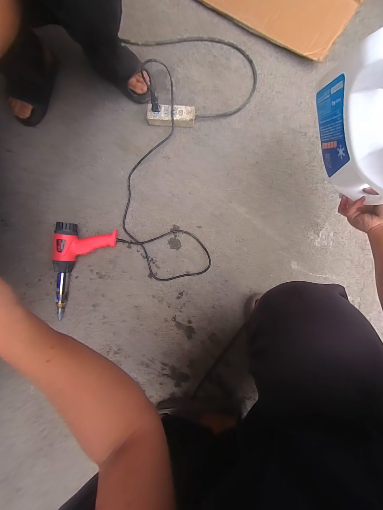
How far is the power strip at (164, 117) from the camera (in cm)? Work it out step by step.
Endpoints: (146, 114), (195, 117)
Real size ≈ 15.8 cm
Apparent size = √((195 − 146)² + (117 − 114)²) = 49 px
Focal length ≈ 190 px
Distance from the camera = focal length × real size / apparent size = 190 × 15.8 / 49 = 61.3 cm
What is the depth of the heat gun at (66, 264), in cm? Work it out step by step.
Endpoints: (75, 223), (61, 320)
Real size ≈ 29.4 cm
Apparent size = √((75 − 61)² + (320 − 223)²) = 98 px
Distance from the camera = focal length × real size / apparent size = 190 × 29.4 / 98 = 57.0 cm
